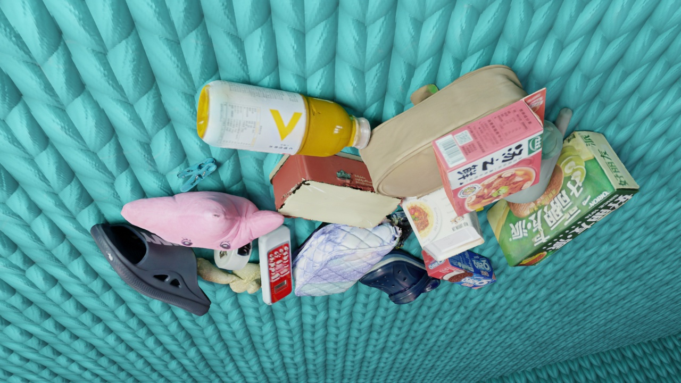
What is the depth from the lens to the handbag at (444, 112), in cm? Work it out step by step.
Edges: (375, 191), (511, 69)
Real size parallel to the image plane: about 22.3 cm
Size in pixels = sqrt((511 - 375)^2 + (191 - 69)^2) = 183 px
Focal length: about 490 px
Distance from the camera = focal length * real size / size in pixels = 490 * 22.3 / 183 = 59.7 cm
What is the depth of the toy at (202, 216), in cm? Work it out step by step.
Edges: (122, 207), (281, 225)
Real size parallel to the image plane: about 20.3 cm
Size in pixels = sqrt((281 - 122)^2 + (225 - 207)^2) = 160 px
Distance from the camera = focal length * real size / size in pixels = 490 * 20.3 / 160 = 62.2 cm
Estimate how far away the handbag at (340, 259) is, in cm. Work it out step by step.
Edges: (296, 295), (399, 229)
Real size parallel to the image plane: about 20.8 cm
Size in pixels = sqrt((399 - 296)^2 + (295 - 229)^2) = 122 px
Distance from the camera = focal length * real size / size in pixels = 490 * 20.8 / 122 = 83.5 cm
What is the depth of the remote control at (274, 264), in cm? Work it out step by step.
Edges: (273, 230), (278, 301)
Real size parallel to the image plane: about 11.4 cm
Size in pixels = sqrt((278 - 273)^2 + (301 - 230)^2) = 71 px
Distance from the camera = focal length * real size / size in pixels = 490 * 11.4 / 71 = 78.7 cm
